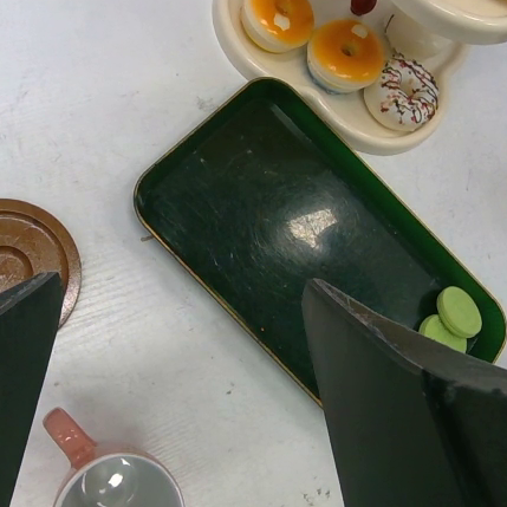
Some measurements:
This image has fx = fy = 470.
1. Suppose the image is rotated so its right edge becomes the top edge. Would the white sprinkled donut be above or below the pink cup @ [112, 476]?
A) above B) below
A) above
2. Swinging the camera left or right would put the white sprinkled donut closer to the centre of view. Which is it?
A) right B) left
A) right
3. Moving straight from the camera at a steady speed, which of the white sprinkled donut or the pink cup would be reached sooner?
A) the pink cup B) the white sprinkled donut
A) the pink cup
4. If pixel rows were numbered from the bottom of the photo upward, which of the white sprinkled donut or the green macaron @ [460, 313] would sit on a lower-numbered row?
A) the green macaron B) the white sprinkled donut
A) the green macaron
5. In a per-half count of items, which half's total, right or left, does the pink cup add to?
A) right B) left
B) left
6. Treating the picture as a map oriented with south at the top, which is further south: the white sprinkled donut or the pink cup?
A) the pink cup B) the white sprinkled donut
B) the white sprinkled donut
